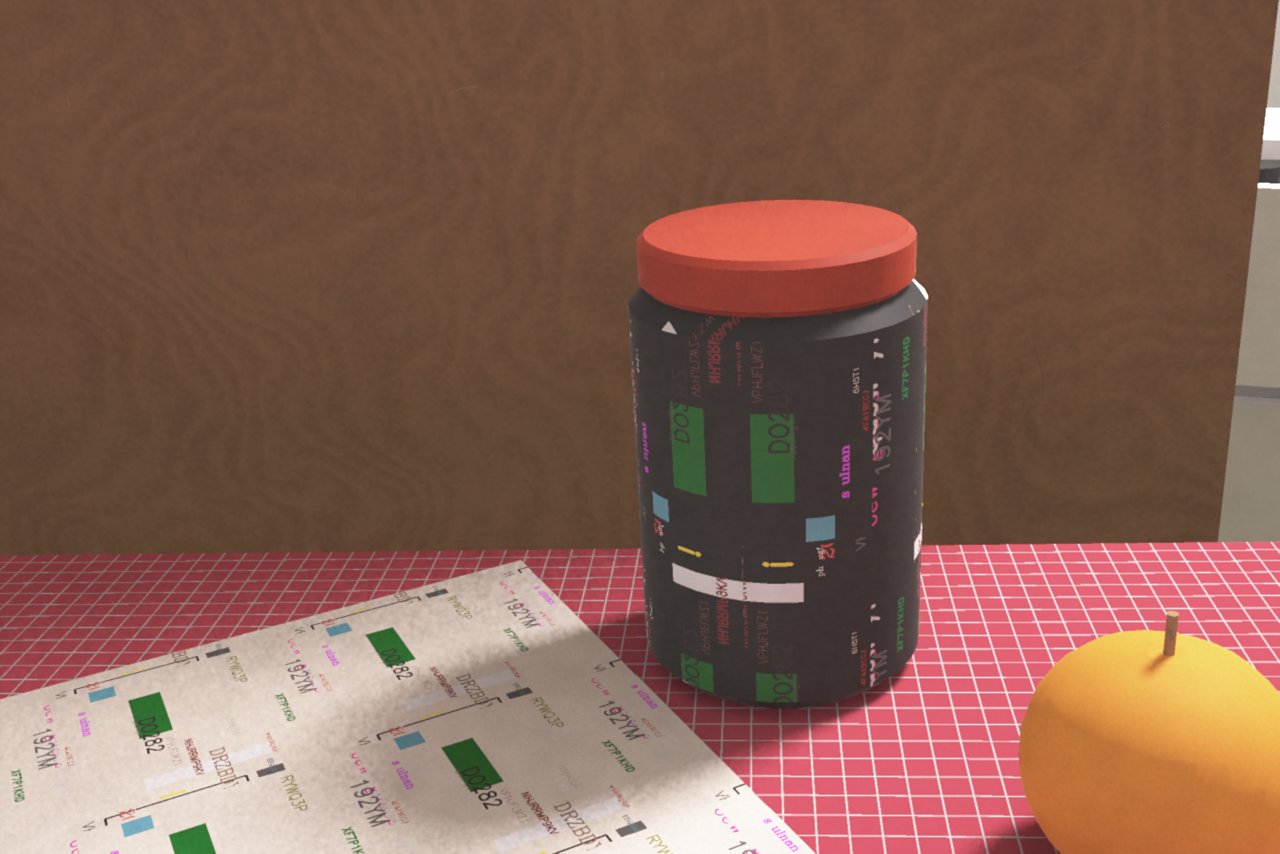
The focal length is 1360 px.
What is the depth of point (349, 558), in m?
0.501
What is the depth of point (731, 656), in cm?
38.5
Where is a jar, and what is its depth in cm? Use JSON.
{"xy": [780, 447], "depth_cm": 35.8}
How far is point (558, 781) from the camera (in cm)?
36.7
